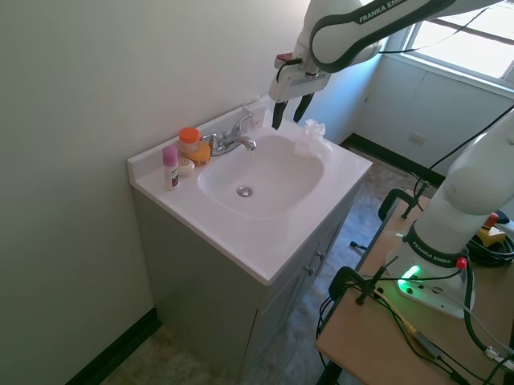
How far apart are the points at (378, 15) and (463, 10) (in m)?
0.131
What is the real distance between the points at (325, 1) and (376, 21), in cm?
15.9
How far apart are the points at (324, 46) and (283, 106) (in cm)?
22.9
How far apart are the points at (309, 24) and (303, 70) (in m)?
0.098
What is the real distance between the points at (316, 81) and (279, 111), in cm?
12.1
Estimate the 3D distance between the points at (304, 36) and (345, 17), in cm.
15.8
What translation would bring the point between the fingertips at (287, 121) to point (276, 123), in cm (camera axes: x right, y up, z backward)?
-3.2, -1.3, 3.7
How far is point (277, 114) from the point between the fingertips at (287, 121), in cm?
6.6
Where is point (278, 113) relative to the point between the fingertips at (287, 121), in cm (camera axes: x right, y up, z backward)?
-2.9, 0.7, 6.2
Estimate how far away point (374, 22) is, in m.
0.542
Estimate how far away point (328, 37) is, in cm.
58.6
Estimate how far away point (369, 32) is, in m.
0.553
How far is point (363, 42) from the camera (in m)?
0.564
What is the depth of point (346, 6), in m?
0.646
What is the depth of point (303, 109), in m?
0.889
